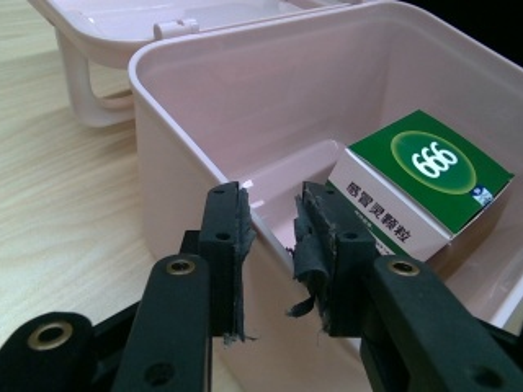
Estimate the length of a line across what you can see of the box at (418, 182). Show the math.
Real size ≈ 7.6 cm
Edge pixels: (374, 132), (460, 229)
Size in pixels = sqrt((460 - 374)^2 + (229 - 132)^2) = 130 px
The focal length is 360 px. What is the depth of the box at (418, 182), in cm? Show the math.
Depth = focal length * real size / size in pixels = 360 * 7.6 / 130 = 21.0 cm
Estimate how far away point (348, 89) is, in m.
0.279
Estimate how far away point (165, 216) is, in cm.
17.9
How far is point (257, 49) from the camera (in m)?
0.193
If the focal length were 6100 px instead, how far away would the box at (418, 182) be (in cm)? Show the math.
Depth = focal length * real size / size in pixels = 6100 * 7.6 / 130 = 356.6 cm
